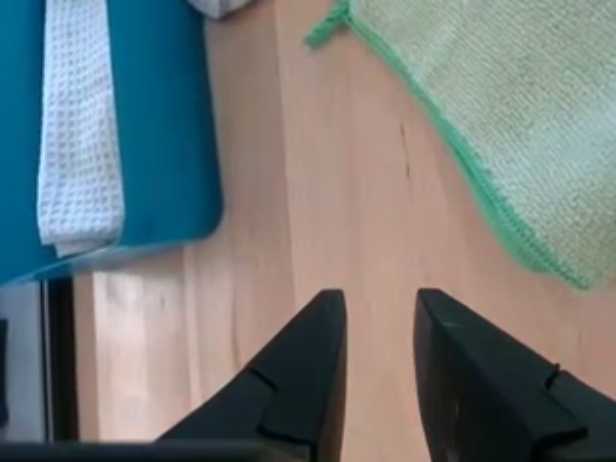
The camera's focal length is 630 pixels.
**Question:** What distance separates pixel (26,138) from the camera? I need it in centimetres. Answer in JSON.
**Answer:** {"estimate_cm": 45.8}

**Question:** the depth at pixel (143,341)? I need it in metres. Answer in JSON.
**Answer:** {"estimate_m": 0.412}

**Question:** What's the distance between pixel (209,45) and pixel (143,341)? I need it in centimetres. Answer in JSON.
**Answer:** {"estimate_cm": 19.3}

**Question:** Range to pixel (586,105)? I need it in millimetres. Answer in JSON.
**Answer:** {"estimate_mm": 218}

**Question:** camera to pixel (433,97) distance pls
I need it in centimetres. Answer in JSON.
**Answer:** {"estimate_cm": 26.3}

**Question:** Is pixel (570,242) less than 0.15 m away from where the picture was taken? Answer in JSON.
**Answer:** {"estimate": false}

